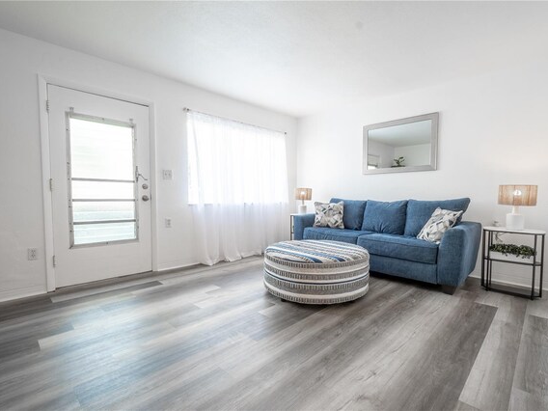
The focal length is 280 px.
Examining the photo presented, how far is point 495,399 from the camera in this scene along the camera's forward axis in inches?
51.9

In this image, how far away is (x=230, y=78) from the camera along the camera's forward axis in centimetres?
343

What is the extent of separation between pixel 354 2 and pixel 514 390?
259 centimetres

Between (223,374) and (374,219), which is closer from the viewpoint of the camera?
(223,374)

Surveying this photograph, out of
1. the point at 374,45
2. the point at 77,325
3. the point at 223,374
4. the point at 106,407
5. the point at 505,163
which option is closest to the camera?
the point at 106,407

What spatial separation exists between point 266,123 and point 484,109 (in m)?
2.98

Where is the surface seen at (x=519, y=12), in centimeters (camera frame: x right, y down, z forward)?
(188, -148, 212)

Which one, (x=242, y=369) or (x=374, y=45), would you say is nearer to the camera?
(x=242, y=369)

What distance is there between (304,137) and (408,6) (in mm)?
3110

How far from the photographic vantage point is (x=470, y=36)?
8.03 feet

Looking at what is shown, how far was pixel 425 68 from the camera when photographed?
311cm

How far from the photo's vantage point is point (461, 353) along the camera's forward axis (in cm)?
170

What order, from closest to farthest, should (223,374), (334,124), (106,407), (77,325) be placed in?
(106,407) → (223,374) → (77,325) → (334,124)

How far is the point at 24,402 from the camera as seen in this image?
1.30 m

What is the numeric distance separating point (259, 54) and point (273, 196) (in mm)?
2398

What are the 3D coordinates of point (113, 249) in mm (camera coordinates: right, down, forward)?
(-1825, 499, 3157)

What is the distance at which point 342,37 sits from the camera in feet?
8.14

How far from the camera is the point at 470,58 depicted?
2.85m

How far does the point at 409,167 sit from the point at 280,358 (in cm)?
322

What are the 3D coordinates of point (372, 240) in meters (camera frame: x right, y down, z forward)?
(1.15, 0.41, 3.21)

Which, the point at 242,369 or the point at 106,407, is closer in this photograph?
the point at 106,407

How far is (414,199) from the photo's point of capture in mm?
3816

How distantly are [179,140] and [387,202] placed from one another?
9.59 feet
